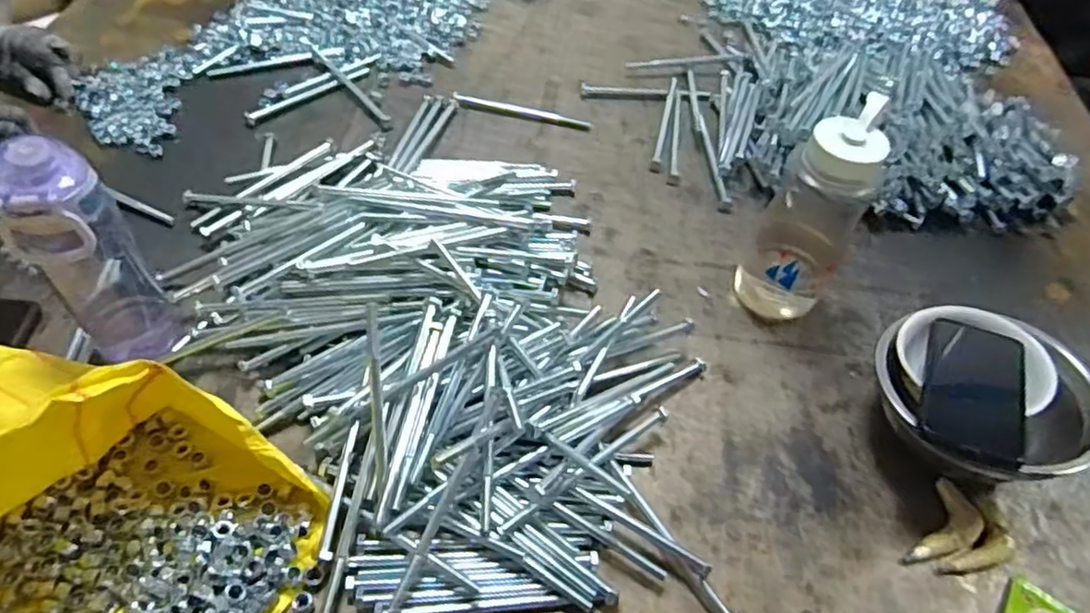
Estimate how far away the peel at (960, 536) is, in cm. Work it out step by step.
Endpoints: (903, 555), (1013, 555)
Real span ≈ 9.7 cm
Span in pixels = 1013 - 903 = 110 px
Focal length ≈ 660 px
Distance = focal length · real span / span in pixels = 660 · 9.7 / 110 = 58.2 cm
